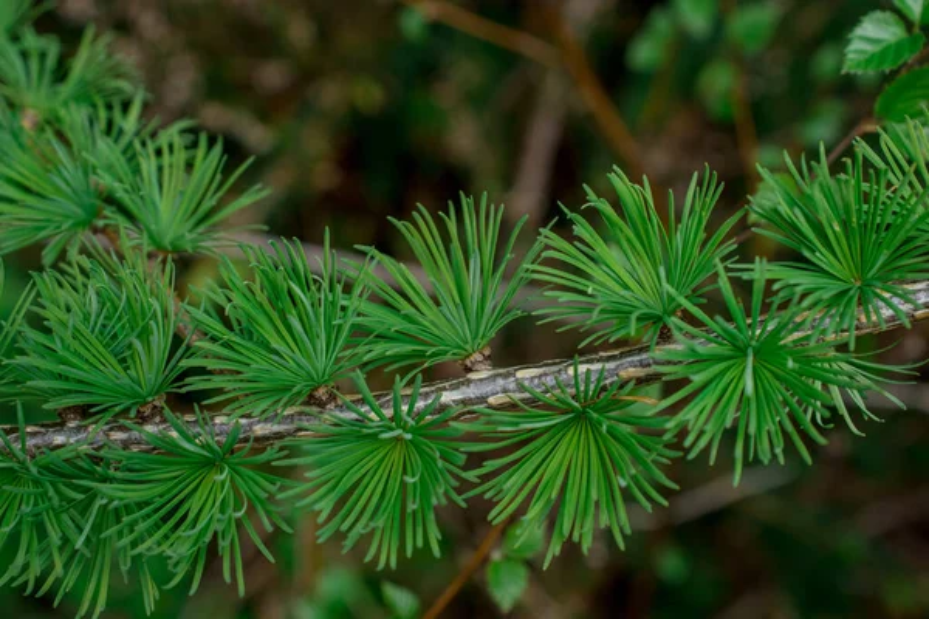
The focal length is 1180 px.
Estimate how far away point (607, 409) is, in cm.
24.1
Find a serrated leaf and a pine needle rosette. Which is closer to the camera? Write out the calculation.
Serrated leaf: pixel (880, 44), depth ≈ 29.2 cm
Pine needle rosette: pixel (757, 378), depth ≈ 22.9 cm
Comparison: 22.9 < 29.2
Closer: pine needle rosette
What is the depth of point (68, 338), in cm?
24.3
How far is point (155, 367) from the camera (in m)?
0.250
